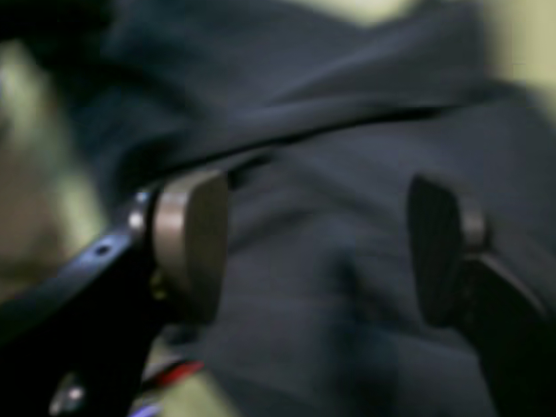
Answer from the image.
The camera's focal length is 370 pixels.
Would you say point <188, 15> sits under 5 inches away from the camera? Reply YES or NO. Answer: NO.
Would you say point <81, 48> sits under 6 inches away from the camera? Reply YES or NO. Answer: NO.
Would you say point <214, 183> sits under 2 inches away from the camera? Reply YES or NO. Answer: NO.
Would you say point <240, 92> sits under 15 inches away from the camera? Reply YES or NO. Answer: YES.
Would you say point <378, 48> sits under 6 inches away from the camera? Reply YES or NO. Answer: NO.
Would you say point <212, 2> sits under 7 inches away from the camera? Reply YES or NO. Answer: NO.
